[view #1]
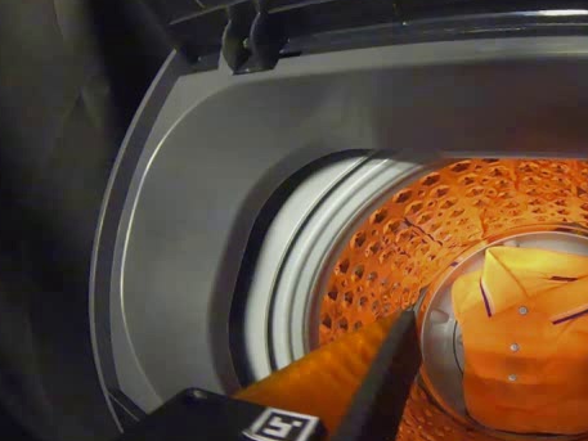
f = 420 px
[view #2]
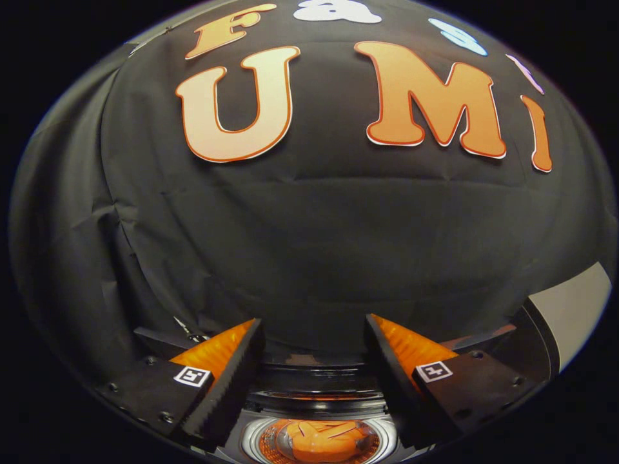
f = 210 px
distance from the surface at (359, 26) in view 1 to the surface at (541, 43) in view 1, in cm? The distance is about 7.5 cm.
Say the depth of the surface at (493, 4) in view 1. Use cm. Approximately 11.1 cm.
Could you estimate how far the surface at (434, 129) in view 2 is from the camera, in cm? Looks like 34.0 cm.
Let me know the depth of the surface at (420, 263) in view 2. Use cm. Maybe 48.6 cm.
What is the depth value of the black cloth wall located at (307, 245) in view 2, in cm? I'd say 50.6 cm.
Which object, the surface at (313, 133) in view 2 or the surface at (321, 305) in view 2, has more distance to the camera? The surface at (321, 305) in view 2, it's more distant.
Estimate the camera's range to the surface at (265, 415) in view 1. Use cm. The surface at (265, 415) in view 1 sits about 9.0 cm away.
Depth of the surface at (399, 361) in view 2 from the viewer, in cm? 7.9 cm.
